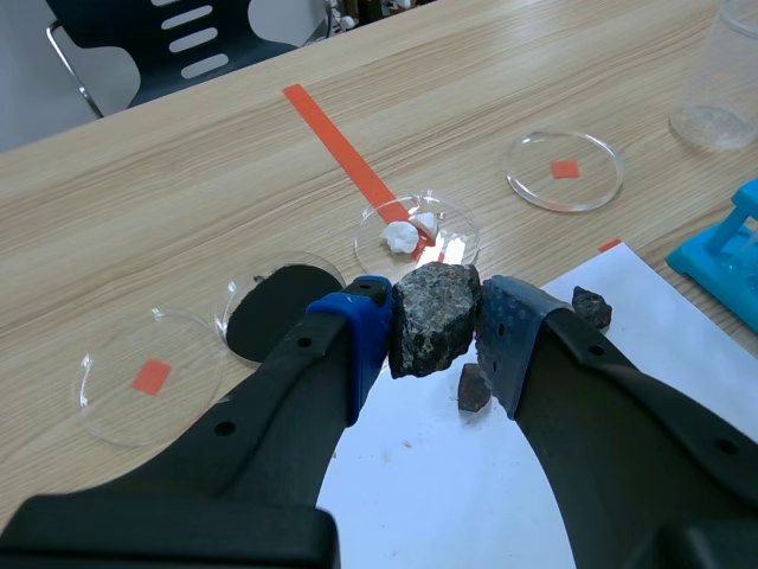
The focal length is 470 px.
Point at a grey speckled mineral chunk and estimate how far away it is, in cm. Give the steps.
Position in the image: (438, 296)
Edge pixels: (432, 372), (438, 263)
Span in the image = √((438 − 432)² + (372 − 263)²) = 109 px
True span ≈ 3.4 cm
Depth = focal length × true span / span in the image = 470 × 3.4 / 109 = 14.7 cm
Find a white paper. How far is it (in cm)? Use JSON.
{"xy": [438, 486], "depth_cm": 24.1}
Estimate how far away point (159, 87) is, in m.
0.959
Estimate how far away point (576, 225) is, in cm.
33.6
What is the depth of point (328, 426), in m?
0.108
